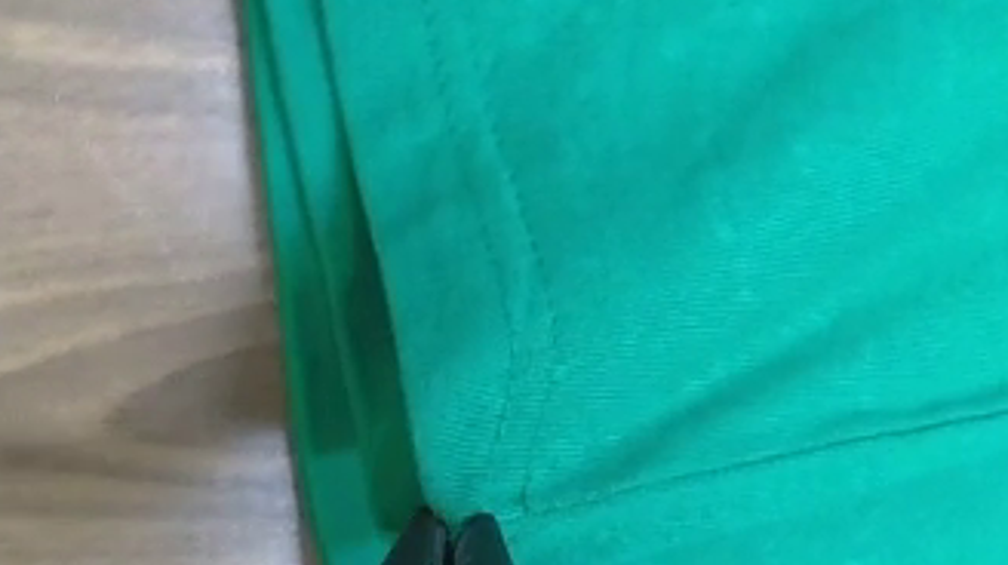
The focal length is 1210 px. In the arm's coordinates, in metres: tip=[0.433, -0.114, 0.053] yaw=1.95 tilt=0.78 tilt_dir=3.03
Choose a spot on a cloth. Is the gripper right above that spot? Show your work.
Cloth: pixel (874, 167)
Going straight down, the gripper lands at: (369, 456)
Offset right in the image: about 0.090 m
Offset up in the image: about 0.039 m
Image right, in the arm's axes = (cos(yaw), sin(yaw)) = (cos(1.95), sin(1.95)) = (-0.370, 0.929)
Image up, in the arm's axes = (-sin(yaw), cos(yaw)) = (-0.929, -0.370)
Move = offset right * image right + offset up * image up = 0.090 * (-0.370, 0.929) + 0.039 * (-0.929, -0.370) = (-0.070, 0.069) m
Goal = tip + move = (0.433, -0.114) + (-0.070, 0.069) = (0.363, -0.045) m
Distance to move = sqrt((-0.070)^2 + 0.069^2) = 0.098 m
Lined up (within 0.02 m)? 0.098 >= 0.02, so no
